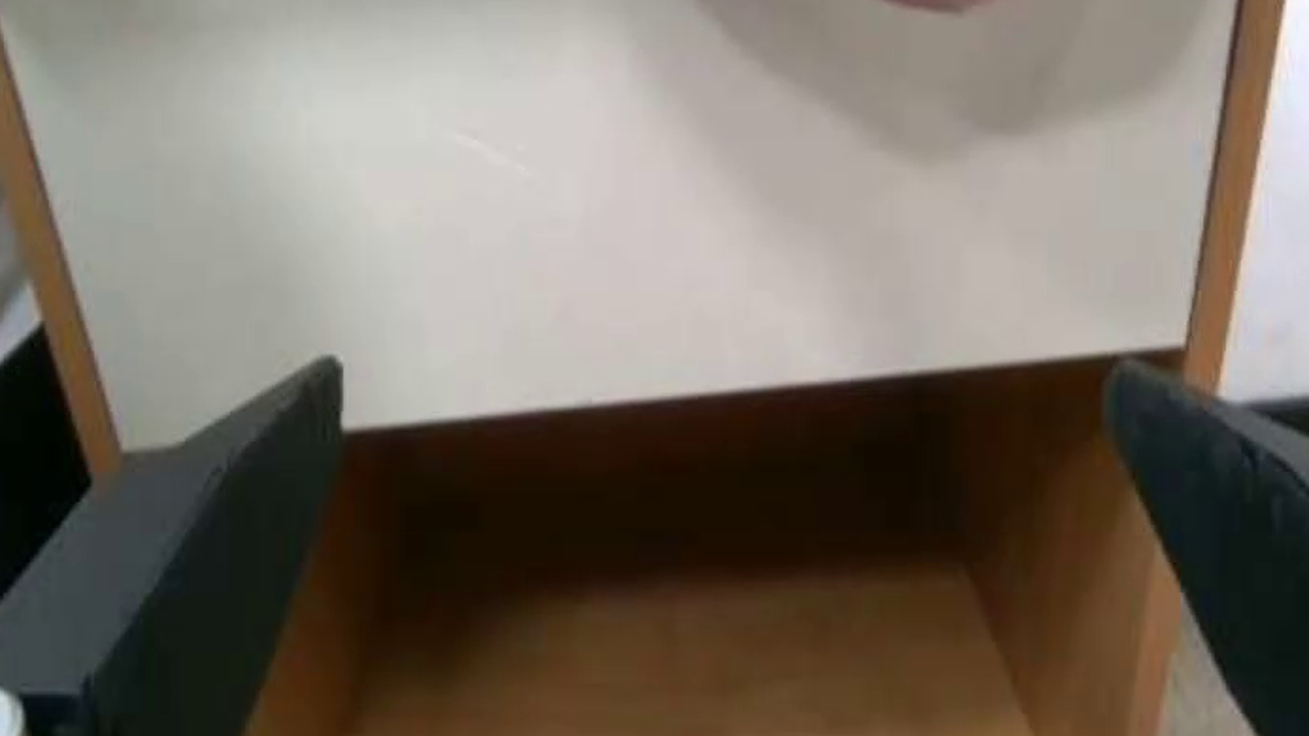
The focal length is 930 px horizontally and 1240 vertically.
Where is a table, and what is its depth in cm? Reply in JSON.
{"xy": [583, 138], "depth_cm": 27.4}
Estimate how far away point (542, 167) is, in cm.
27.7
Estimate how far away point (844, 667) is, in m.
0.52
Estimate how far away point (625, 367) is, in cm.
30.0
